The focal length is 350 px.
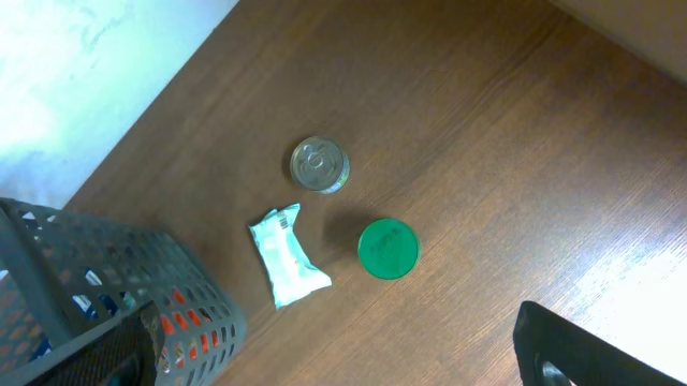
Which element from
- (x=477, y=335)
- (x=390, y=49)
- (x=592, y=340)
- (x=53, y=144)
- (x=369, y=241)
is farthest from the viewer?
(x=53, y=144)

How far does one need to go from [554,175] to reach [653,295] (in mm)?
162

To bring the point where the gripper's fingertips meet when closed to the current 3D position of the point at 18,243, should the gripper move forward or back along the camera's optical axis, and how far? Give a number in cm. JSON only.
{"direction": "forward", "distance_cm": 16.7}

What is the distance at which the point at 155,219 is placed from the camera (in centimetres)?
56.1

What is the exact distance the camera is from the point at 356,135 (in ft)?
1.607

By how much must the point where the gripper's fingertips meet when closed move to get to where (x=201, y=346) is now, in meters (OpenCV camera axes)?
(-0.149, 0.132, 0.277)

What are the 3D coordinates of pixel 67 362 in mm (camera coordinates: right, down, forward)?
(-50, 31, 63)

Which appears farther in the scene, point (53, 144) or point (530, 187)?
point (53, 144)

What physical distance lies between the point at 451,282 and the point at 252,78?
0.418 metres

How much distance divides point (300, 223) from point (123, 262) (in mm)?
216

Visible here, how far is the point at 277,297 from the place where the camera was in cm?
46.3

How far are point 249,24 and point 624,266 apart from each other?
61.4cm

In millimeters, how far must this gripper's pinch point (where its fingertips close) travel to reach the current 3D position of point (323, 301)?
393

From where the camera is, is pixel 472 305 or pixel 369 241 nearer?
pixel 369 241

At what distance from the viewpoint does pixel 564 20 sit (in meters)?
0.439

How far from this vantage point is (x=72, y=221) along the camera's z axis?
362 millimetres

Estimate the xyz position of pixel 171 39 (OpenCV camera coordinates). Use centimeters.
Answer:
(-26.6, -24.1, 54.3)

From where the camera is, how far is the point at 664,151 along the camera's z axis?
39.0cm

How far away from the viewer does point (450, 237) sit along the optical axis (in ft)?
1.439

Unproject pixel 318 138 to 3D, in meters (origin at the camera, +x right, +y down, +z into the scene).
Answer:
(-0.029, -0.071, 0.467)

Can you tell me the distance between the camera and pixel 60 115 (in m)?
0.505

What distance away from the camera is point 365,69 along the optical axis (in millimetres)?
500

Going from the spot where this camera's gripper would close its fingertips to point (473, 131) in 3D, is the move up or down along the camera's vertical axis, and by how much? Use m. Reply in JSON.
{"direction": "up", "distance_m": 0.114}

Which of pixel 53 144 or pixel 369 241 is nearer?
pixel 369 241

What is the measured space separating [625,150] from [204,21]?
0.619m

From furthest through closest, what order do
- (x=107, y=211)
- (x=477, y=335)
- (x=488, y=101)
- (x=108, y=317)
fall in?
1. (x=107, y=211)
2. (x=488, y=101)
3. (x=477, y=335)
4. (x=108, y=317)

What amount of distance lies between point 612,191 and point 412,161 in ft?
0.759
